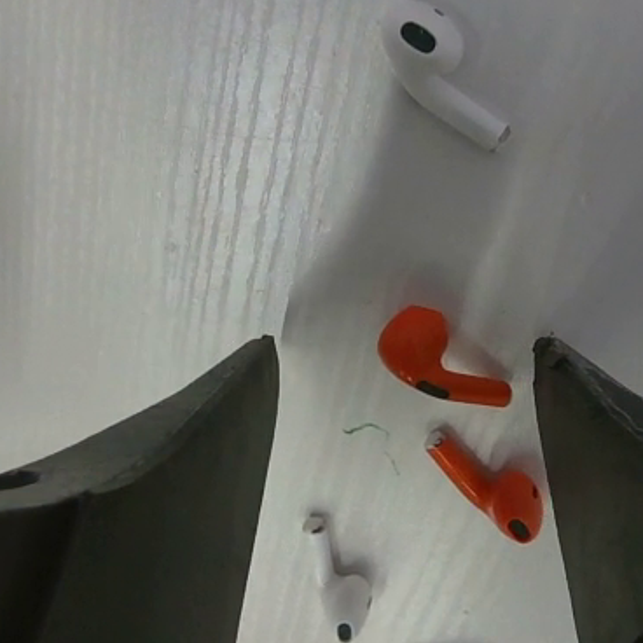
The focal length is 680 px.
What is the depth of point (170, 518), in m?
0.082
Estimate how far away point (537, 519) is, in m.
0.157
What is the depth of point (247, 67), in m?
0.135
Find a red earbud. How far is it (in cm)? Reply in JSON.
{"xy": [416, 338], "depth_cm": 14.6}
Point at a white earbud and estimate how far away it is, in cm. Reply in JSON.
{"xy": [423, 41], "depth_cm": 11.6}
